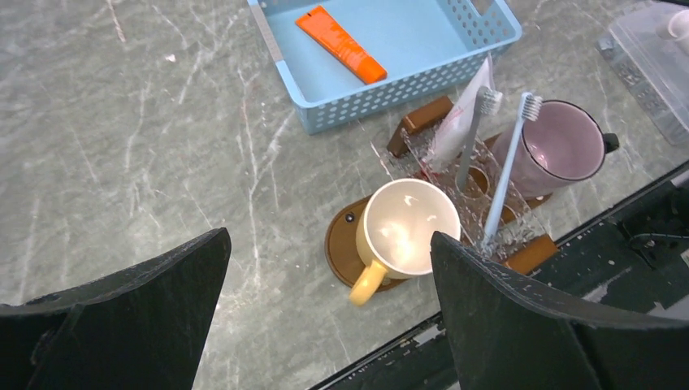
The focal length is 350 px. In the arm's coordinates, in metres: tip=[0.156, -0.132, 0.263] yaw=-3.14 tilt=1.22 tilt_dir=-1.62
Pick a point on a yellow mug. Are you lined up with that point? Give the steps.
Yellow mug: pixel (406, 231)
Spot straight below the gripper: (308, 287)
Gap right in the image ≈ 0.100 m
Gap up in the image ≈ 0.057 m
Image right, in the arm's axes = (cos(yaw), sin(yaw)) = (cos(-3.14), sin(-3.14)) = (-1.000, -0.002)
Image up, in the arm's axes = (-sin(yaw), cos(yaw)) = (0.002, -1.000)
Move = gap right × image right + gap up × image up = 0.100 × (-1.000, -0.002) + 0.057 × (0.002, -1.000) = (-0.100, -0.057) m
Target = tip + move = (0.156, -0.132) + (-0.100, -0.057) = (0.056, -0.189) m
Length of the move = √((-0.100)² + (-0.057)²) = 0.115 m
Lined up (within 0.02 m)? 0.115 ≥ 0.02, so no
